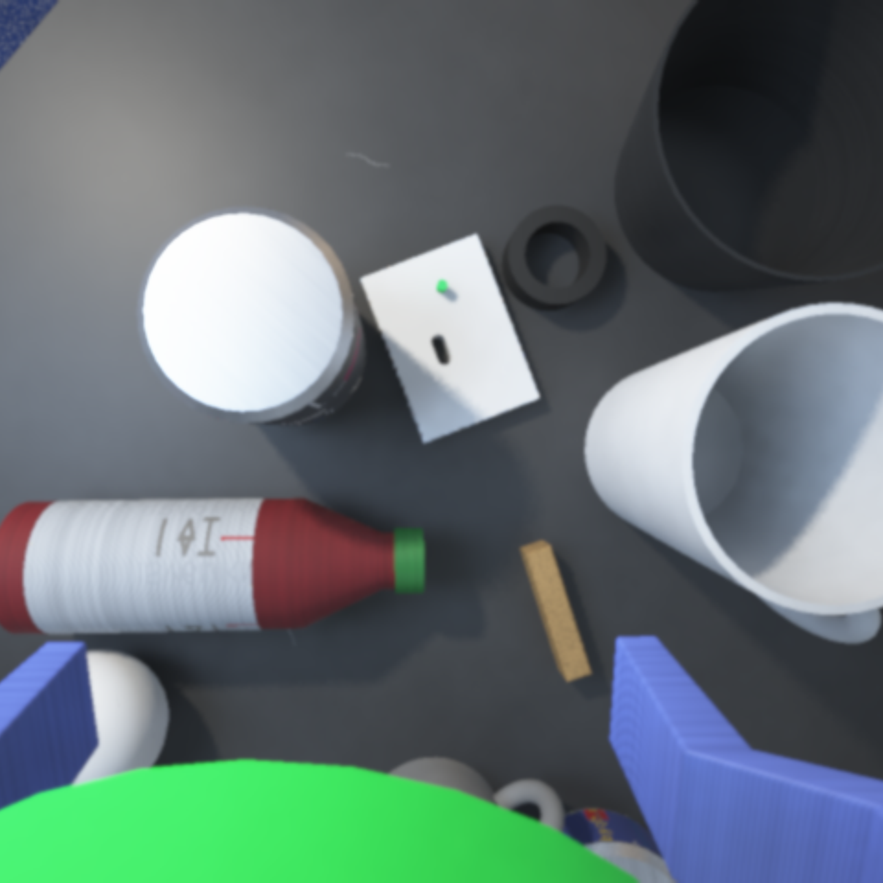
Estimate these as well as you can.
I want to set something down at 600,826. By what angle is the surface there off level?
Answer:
Roughly 90 degrees
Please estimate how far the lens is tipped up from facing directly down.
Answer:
Roughly 5 degrees
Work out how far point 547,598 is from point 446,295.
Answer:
Roughly 15.7 cm
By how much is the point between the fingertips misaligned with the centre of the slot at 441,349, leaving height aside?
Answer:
Roughly 8.8 cm
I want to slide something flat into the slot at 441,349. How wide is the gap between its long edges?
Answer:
Roughly 0.7 cm
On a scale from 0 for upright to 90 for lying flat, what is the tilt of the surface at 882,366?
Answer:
Roughly 3 degrees
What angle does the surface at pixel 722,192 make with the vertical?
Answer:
Roughly 90 degrees
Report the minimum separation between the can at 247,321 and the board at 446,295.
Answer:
Roughly 0.8 cm
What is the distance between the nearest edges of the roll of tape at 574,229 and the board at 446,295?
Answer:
Roughly 0.7 cm
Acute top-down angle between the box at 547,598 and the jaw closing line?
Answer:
Roughly 73 degrees
